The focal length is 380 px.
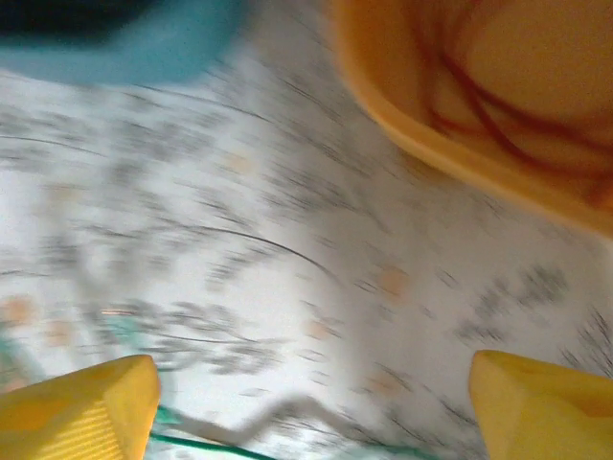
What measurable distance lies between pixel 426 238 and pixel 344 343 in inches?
2.42

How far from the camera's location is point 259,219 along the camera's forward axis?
18.1 cm

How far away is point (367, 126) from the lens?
173mm

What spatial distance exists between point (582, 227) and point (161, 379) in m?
0.189

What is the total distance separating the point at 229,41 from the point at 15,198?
14.7 centimetres

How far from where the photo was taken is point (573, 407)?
64mm

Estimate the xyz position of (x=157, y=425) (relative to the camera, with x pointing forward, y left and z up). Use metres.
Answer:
(0.187, 0.077, -0.099)

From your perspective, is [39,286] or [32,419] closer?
[32,419]

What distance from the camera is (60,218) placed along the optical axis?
0.197m

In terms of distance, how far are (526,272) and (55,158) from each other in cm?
24.1

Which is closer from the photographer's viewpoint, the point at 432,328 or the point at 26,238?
the point at 432,328

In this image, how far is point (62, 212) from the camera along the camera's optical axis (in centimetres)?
19.7

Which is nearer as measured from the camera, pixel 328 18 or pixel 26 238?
pixel 328 18

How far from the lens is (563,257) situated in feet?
0.524

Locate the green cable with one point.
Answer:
(192,444)

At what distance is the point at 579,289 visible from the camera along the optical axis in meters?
0.159

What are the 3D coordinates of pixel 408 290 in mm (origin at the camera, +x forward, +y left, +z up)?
(170, -45, -28)

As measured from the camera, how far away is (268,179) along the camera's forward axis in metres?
0.180
